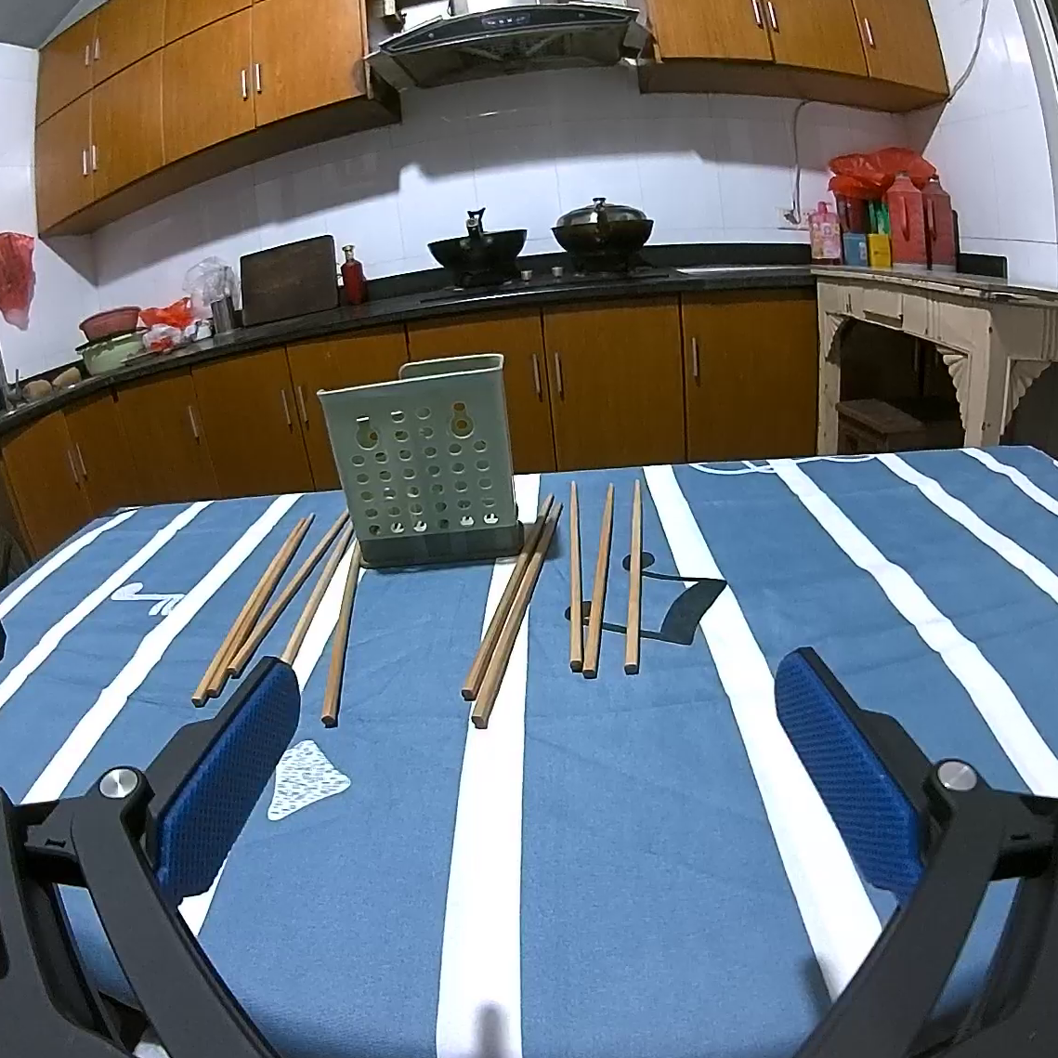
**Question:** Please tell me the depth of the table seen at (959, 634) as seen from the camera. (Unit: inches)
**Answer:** Approx. 10.7in.

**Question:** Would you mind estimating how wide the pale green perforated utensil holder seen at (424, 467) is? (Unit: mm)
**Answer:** Approx. 129mm.

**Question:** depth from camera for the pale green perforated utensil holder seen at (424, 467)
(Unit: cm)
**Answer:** Approx. 40.7cm.

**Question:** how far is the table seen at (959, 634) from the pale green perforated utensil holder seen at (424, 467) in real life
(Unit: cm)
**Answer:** Approx. 37.7cm.

